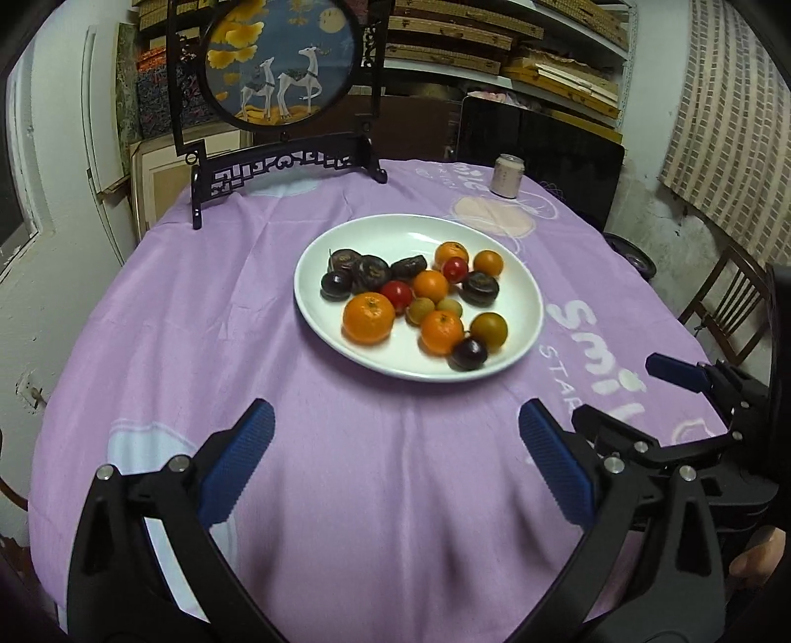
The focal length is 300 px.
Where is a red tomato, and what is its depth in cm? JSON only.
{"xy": [396, 291], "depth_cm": 28.0}
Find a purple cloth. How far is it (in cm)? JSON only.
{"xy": [396, 512], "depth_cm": 16.9}
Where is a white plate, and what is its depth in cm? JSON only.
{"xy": [394, 237], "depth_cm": 38.5}
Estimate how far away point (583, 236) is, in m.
0.490
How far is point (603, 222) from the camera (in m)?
1.379
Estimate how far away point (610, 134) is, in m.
1.091
